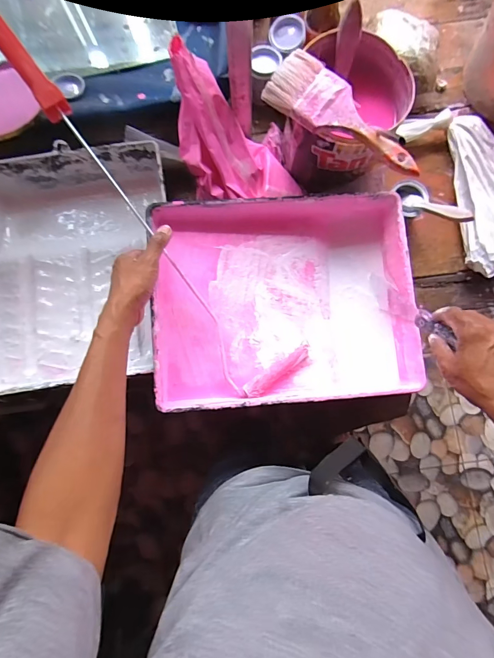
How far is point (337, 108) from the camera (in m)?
0.420
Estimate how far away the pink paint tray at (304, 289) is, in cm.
51.6
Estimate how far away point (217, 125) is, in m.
0.447
